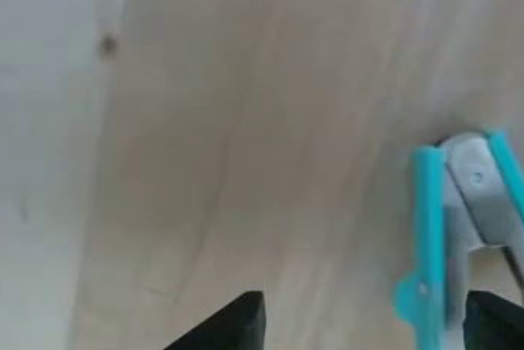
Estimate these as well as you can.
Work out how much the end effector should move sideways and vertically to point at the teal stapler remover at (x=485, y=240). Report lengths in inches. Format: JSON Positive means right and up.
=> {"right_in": 1.2, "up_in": 0.4}
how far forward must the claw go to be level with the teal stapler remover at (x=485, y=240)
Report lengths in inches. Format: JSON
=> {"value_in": 0.6}
